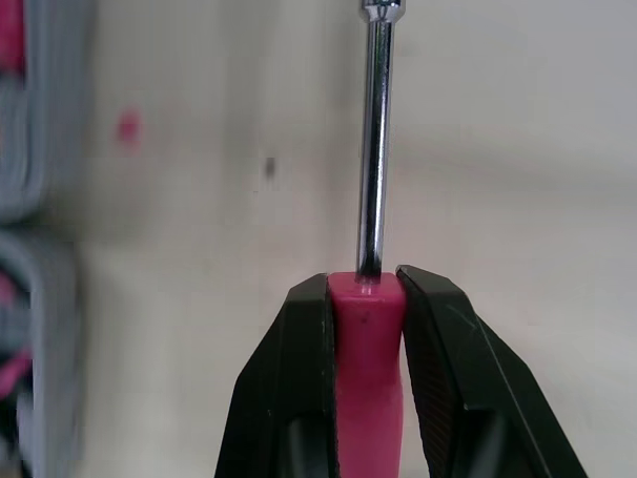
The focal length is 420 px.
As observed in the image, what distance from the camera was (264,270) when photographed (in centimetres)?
13.5

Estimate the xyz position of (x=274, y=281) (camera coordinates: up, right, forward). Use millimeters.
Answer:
(-14, -14, 135)

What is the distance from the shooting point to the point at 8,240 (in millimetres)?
121

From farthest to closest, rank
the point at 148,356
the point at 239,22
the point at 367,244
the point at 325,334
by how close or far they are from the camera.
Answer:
the point at 148,356 → the point at 239,22 → the point at 367,244 → the point at 325,334

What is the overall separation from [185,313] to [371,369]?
7.8 cm

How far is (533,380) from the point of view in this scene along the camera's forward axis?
63 mm

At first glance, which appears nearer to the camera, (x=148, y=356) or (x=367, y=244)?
(x=367, y=244)

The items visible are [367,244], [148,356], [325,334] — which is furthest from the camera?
[148,356]

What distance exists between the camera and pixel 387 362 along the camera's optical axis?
0.295ft

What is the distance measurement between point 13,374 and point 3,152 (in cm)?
7.5

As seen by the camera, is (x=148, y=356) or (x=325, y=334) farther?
(x=148, y=356)

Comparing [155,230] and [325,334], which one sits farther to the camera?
[155,230]

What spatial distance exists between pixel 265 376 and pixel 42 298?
9.4cm

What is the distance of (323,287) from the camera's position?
8.9 centimetres

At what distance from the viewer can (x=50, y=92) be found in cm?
10.8

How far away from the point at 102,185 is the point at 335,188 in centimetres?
7.3

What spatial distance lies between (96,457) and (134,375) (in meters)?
0.043

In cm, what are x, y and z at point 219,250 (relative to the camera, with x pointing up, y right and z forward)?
(-0.4, -3.2, 13.5)

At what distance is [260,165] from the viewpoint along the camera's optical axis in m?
0.125

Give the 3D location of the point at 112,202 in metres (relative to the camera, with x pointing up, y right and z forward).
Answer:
(0.012, -0.065, 0.133)

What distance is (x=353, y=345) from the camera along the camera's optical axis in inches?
3.44

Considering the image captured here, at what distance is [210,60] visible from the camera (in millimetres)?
118
